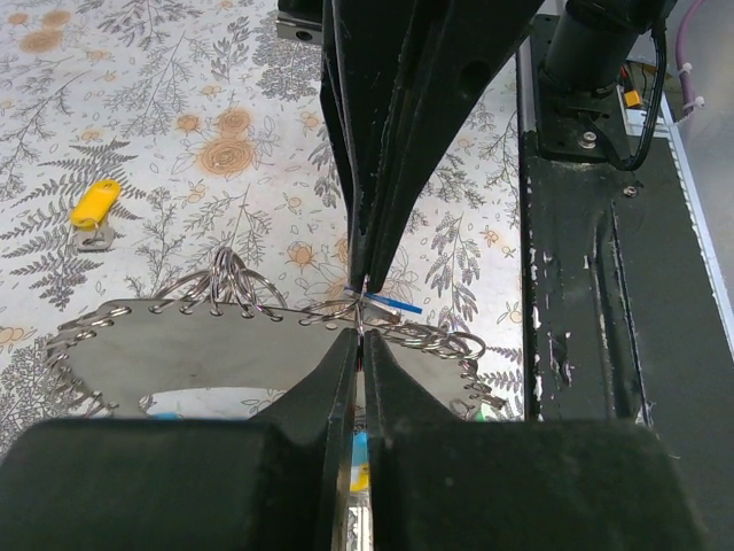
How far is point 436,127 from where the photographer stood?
0.12 meters

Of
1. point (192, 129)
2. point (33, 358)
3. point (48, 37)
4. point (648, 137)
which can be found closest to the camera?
point (33, 358)

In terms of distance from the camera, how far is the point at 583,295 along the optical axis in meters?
0.29

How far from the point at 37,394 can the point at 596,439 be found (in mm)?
313

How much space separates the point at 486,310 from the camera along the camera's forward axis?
0.944 feet

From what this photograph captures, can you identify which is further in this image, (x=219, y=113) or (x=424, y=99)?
(x=219, y=113)

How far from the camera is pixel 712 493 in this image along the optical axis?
229 mm

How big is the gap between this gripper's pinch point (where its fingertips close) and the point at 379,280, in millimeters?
21

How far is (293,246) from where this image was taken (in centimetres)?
31.3

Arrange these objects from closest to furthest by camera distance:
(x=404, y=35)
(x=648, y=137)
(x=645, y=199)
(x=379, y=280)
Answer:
(x=404, y=35)
(x=379, y=280)
(x=648, y=137)
(x=645, y=199)

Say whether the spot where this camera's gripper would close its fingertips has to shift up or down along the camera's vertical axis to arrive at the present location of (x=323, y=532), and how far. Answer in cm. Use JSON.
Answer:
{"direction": "down", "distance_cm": 1.9}

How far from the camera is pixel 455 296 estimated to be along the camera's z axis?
29.3 cm

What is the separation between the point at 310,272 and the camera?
0.30 meters

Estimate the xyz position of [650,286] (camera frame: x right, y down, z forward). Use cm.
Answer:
(18.6, 0.3, 29.3)

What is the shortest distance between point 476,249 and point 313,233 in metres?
0.12

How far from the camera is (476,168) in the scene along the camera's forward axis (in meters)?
0.35

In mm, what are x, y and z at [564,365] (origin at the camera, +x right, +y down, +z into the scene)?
(118, 51, 268)

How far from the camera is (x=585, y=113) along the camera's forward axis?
367 mm

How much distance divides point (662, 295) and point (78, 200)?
0.42 m

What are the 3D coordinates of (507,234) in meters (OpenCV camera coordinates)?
(0.098, -0.033, 0.319)

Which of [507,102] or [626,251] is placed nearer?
[626,251]

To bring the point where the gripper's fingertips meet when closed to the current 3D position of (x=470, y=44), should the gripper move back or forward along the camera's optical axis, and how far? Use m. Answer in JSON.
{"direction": "back", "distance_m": 0.047}

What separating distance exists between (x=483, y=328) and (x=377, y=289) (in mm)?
144

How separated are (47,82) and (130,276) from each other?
9.80 inches

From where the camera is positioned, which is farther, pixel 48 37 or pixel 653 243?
pixel 48 37

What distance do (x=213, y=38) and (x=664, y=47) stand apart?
1.297 feet

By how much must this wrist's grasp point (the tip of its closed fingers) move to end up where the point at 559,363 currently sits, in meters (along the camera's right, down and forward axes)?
(0.118, 0.031, 0.119)
